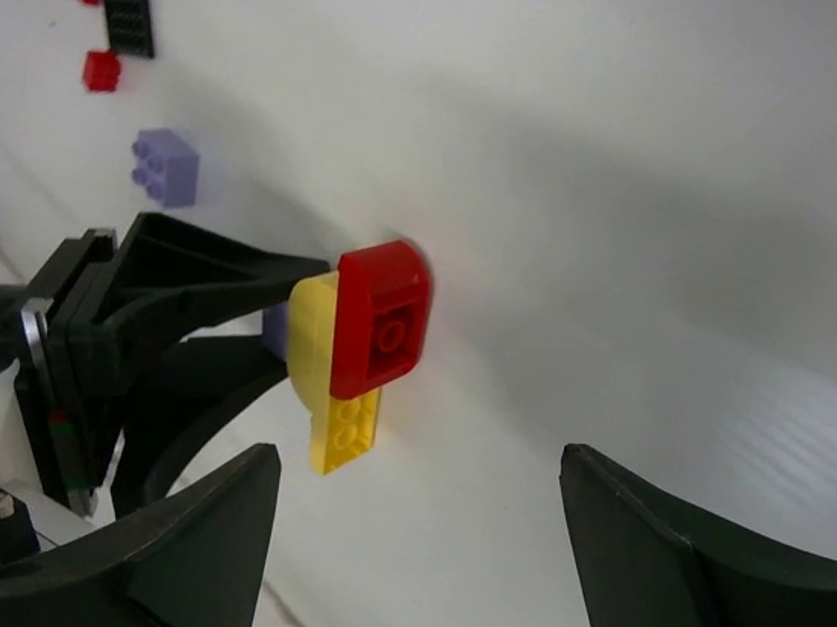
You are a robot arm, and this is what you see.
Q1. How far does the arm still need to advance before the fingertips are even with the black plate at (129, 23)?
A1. 27.6 centimeters

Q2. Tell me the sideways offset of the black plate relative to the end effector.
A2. Left 15.9 centimeters

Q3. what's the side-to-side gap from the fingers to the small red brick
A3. Left 18.7 centimeters

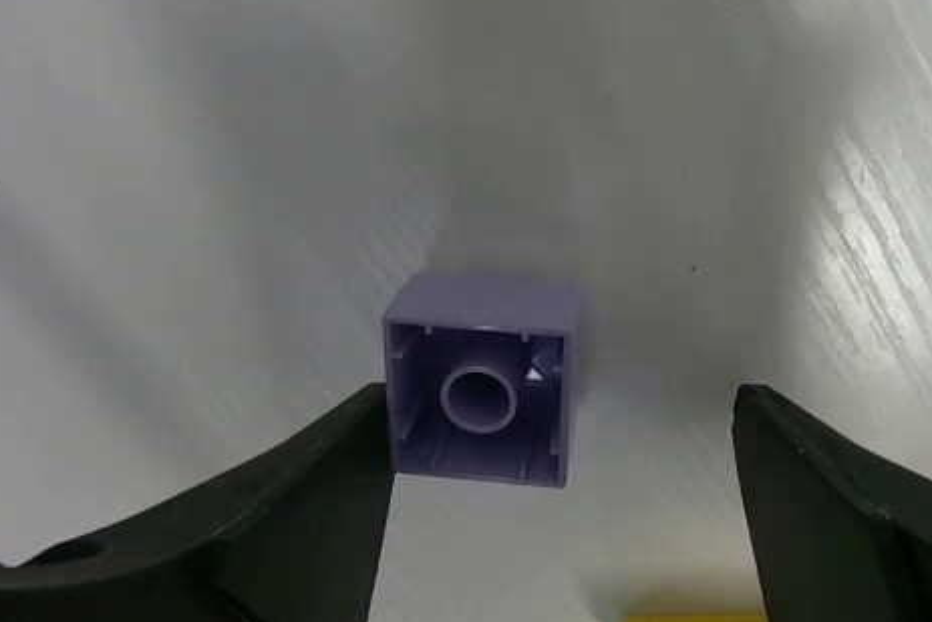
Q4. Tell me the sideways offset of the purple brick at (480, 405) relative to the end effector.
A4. Left 1.4 centimeters

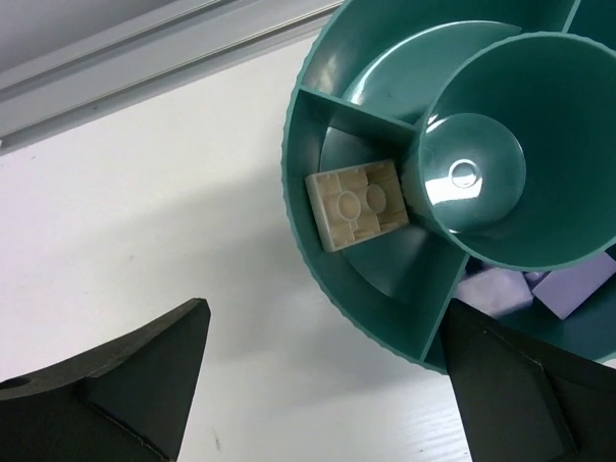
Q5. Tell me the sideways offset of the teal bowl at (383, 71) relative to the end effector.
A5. Right 2.6 centimeters

